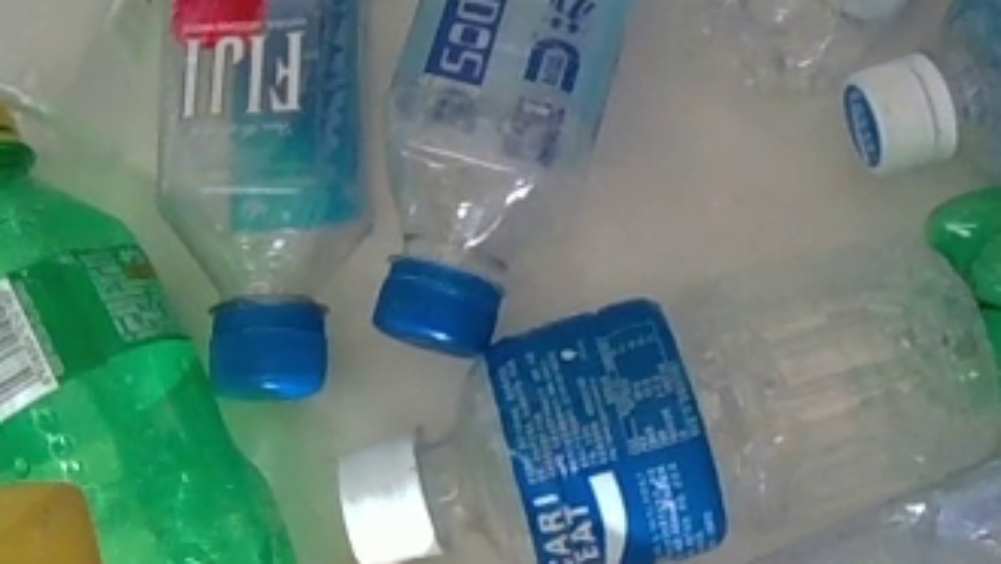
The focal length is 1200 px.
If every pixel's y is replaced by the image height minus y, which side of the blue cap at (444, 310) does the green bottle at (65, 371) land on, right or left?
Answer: left
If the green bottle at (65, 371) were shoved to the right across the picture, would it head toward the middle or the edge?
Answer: the middle
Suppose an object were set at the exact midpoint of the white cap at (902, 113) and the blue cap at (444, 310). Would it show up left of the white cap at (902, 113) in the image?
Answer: yes
